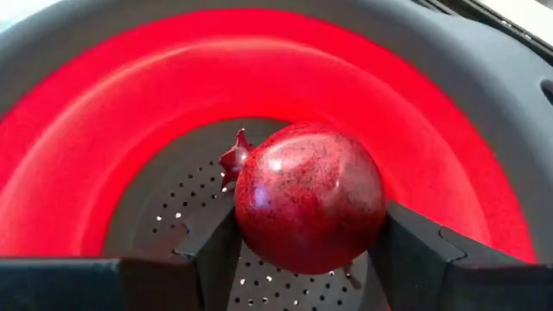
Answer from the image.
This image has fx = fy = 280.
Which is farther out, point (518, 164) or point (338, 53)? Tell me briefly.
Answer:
That's point (338, 53).
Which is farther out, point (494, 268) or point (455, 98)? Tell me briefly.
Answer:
That's point (455, 98).
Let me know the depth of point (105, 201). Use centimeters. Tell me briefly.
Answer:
The depth is 12.0cm.
